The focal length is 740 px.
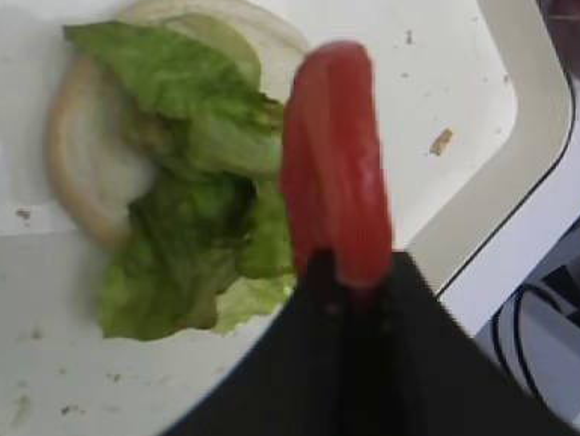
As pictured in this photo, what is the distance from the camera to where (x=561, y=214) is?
0.362 m

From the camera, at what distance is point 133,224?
227 millimetres

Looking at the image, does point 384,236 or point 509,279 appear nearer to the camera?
point 384,236

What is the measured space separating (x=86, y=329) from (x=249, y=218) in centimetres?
6.6

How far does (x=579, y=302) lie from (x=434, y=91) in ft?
1.020

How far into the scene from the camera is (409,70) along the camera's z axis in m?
0.289

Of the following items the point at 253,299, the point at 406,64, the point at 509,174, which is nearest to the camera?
the point at 253,299

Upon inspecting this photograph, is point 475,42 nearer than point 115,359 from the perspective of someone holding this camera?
No

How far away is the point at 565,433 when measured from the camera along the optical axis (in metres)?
0.068

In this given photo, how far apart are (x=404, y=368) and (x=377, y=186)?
3.3 cm

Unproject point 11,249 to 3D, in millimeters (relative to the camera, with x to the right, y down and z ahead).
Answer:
(-82, 9, 232)

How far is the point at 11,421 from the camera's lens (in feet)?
0.811

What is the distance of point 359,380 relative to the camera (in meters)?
0.109

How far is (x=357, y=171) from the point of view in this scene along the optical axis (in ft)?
0.352

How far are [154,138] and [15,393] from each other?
9.5 centimetres

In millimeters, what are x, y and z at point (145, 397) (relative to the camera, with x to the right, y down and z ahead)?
(-49, 60, 268)

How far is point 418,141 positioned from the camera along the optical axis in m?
0.301

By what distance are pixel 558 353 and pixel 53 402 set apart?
1.341ft

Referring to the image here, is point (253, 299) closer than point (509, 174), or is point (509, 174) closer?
point (253, 299)

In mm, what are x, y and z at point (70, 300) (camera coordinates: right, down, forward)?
(-69, 25, 246)

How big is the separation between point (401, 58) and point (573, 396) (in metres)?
0.361

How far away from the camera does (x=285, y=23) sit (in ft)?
0.798

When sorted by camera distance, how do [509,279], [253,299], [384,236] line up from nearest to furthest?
[384,236] < [253,299] < [509,279]
